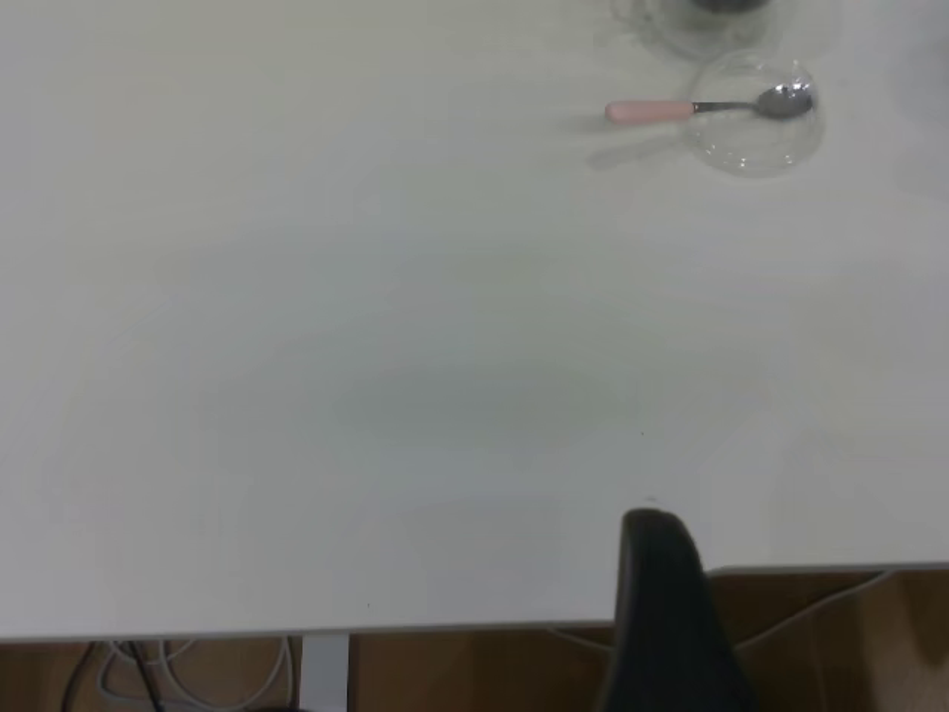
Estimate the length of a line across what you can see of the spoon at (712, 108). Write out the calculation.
Real size ≈ 12.8 cm
Opposite edges: (609, 120), (814, 98)
Size in the image = √((814 − 609)² + (120 − 98)²) = 206 px
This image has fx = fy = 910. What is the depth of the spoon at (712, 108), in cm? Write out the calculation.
Distance = focal length × real size / size in the image = 910 × 12.8 / 206 = 56.5 cm
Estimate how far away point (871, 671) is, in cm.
132.8
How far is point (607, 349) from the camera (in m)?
0.51
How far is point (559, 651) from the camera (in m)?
1.32
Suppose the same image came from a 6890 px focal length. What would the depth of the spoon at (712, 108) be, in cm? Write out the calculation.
Distance = focal length × real size / size in the image = 6890 × 12.8 / 206 = 428.1 cm
